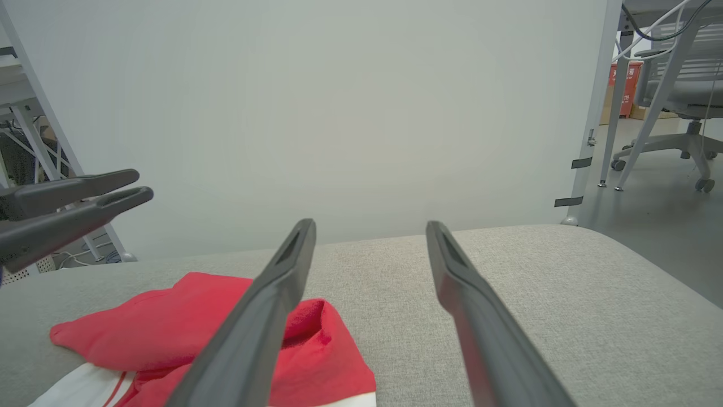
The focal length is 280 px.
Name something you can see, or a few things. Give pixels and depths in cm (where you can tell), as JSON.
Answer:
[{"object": "plain white wall panel", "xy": [339, 113], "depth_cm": 58.6}, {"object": "grey office chair", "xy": [677, 95]}, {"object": "cloth", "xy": [159, 328], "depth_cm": 25.2}]

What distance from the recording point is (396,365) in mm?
236

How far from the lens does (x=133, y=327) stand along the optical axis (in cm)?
26.5

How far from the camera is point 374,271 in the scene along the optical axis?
1.198 ft

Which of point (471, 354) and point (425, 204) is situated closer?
point (471, 354)

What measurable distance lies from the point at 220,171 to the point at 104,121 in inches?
11.03

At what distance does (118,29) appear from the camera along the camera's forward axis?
0.532m

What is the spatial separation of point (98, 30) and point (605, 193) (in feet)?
6.640

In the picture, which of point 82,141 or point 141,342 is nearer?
point 141,342

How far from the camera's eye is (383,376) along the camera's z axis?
22.9 cm

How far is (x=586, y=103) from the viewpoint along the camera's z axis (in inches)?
21.97

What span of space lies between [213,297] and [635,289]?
0.458 meters

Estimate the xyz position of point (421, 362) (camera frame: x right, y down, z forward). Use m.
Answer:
(0.053, 0.137, 0.237)

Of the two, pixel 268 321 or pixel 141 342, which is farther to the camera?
pixel 141 342

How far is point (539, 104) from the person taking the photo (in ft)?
1.849

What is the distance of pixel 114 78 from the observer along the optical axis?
1.876 ft

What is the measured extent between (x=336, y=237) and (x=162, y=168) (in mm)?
451

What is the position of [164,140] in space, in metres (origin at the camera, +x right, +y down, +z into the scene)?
(-0.448, -0.143, 0.625)
